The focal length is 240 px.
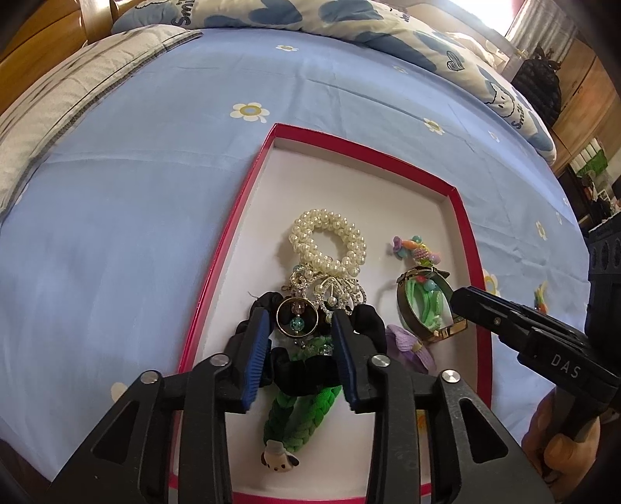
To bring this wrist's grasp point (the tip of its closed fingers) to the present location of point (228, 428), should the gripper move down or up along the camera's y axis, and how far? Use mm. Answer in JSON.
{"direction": "down", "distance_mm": 65}

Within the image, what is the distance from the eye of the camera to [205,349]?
0.129 metres

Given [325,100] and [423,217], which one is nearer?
[423,217]

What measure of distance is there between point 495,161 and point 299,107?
1.411 ft

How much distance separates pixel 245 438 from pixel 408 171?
27.4 cm

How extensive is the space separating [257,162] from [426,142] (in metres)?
0.277

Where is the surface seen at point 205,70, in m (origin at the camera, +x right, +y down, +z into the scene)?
(-0.156, -0.305, 0.283)

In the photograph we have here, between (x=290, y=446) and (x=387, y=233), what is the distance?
17.9cm

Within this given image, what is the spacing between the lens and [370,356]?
8.1cm

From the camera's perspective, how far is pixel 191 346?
107 mm

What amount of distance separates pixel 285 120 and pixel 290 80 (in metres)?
0.127

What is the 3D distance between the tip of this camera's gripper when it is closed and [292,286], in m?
0.020

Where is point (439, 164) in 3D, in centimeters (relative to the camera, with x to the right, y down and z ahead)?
(19.6, -12.9, 28.0)

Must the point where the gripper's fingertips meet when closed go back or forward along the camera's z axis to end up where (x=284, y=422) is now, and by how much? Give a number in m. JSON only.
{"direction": "back", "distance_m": 0.024}

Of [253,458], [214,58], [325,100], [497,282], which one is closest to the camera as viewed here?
[253,458]

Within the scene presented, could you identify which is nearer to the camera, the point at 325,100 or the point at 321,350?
the point at 321,350

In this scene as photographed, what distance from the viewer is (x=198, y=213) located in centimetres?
17.0

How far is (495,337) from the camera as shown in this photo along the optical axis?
0.175 meters

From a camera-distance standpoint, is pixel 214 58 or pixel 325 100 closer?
pixel 325 100

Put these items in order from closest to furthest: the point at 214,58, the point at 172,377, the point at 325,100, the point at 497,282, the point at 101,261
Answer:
the point at 172,377, the point at 101,261, the point at 497,282, the point at 325,100, the point at 214,58

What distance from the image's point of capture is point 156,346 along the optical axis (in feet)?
0.396

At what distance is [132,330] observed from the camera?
120mm

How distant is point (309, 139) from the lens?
0.715ft

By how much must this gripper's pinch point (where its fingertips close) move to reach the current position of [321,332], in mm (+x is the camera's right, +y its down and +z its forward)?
(13, 9, 1)

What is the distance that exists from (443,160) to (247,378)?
0.363 metres

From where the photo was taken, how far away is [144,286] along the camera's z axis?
136 millimetres

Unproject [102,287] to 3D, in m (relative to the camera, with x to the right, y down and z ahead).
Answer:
(-0.140, 0.022, 0.126)
